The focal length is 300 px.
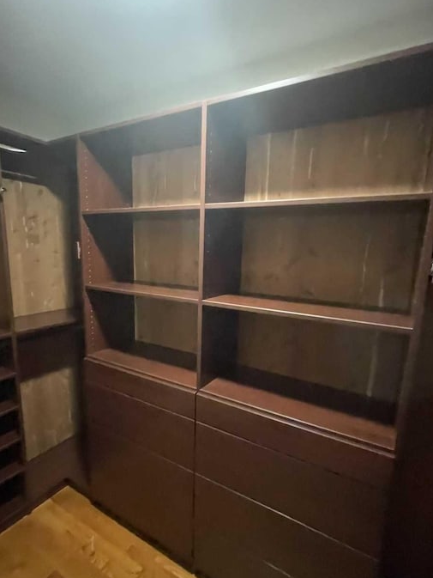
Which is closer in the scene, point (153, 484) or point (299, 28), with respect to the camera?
point (299, 28)

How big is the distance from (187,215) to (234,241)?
1.25 ft

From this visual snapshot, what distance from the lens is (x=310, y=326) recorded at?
1.44m

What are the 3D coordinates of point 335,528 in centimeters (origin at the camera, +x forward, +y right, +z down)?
(110, 45, 90)

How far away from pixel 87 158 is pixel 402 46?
1553 millimetres

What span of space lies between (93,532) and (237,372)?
4.27 ft

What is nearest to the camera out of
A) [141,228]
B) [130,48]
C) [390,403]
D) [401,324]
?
[401,324]

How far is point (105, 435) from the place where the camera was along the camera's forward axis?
5.67 ft

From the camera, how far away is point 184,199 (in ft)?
5.76

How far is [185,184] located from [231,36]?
680 mm

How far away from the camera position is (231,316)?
1.59 m

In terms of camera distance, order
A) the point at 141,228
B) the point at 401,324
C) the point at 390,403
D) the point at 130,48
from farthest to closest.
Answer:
the point at 141,228 → the point at 130,48 → the point at 390,403 → the point at 401,324

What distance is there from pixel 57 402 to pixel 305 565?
1976 millimetres

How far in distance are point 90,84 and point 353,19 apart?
4.76 feet

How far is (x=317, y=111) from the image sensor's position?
1.31 meters

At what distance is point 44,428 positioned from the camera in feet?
7.35

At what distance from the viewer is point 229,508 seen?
1.32 metres

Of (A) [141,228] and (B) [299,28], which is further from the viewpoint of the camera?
(A) [141,228]

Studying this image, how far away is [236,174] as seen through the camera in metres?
1.50

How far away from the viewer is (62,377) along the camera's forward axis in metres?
2.33

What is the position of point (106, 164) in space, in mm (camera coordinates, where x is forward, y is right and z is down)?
(1804, -643, -723)

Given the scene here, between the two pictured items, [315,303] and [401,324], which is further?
[315,303]

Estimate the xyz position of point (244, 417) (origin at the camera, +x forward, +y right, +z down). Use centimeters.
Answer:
(126, 12, 55)
